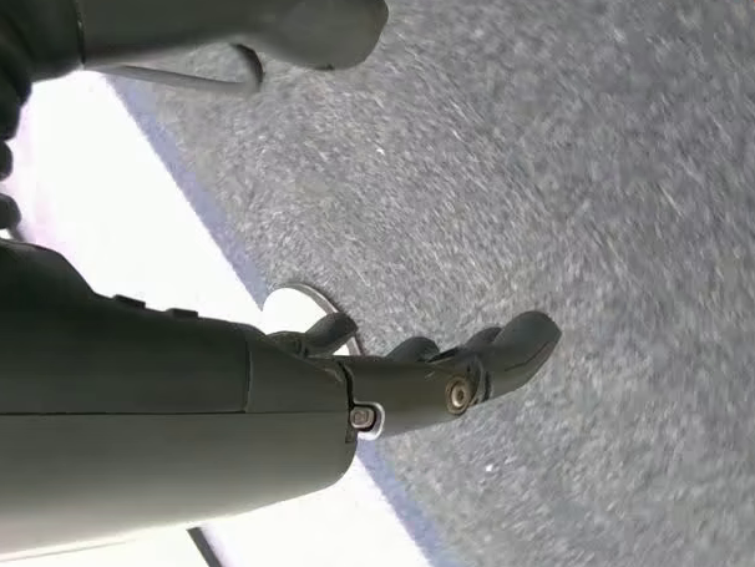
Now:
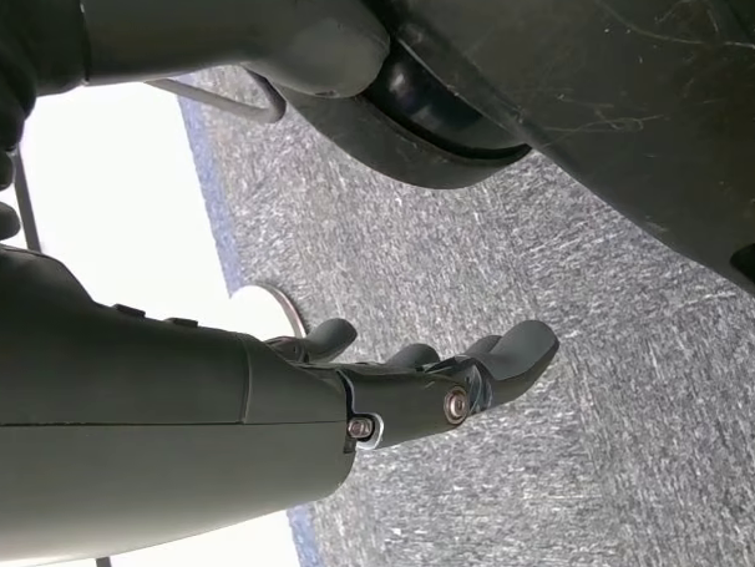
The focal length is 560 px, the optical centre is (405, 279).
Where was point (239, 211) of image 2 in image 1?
[243, 226]
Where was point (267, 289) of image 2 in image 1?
[292, 287]
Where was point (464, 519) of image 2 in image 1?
[547, 427]
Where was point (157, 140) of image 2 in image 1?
[146, 191]
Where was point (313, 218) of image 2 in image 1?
[310, 203]
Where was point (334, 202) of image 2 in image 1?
[323, 179]
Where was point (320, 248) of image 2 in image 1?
[326, 228]
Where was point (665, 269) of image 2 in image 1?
[651, 107]
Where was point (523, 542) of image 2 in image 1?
[611, 427]
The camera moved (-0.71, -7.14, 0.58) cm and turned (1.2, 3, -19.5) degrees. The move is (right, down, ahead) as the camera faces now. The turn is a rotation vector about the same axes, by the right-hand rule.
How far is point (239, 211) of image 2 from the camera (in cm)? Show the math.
In image 1: (243, 226)
Lens distortion: small
With the camera's turn undone = (243, 226) rotated by (-1.2, -3, 19.5) degrees = (237, 180)
Shift in y = 180 - 211 = -31 px
Pixels from centre = 180 - 279 = -99 px
Depth = (focal length × move down - pixels from centre × move ahead) / shift = (560 × (-7.14) - (-99) × 0.58) / (-31) = (-3998.4 - (-57.42)) / (-31) = -3940.98 / (-31) = 127.1 cm
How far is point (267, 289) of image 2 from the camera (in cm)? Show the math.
In image 1: (292, 287)
Lens distortion: small
With the camera's turn undone = (292, 287) rotated by (-1.2, -3, 19.5) degrees = (264, 255)
Shift in y = 255 - 289 = -34 px
Pixels from centre = 255 - 279 = -24 px
Depth = (focal length × move down - pixels from centre × move ahead) / shift = (560 × (-7.14) - (-24) × 0.58) / (-34) = (-3998.4 - (-13.92)) / (-34) = -3984.48 / (-34) = 117.2 cm
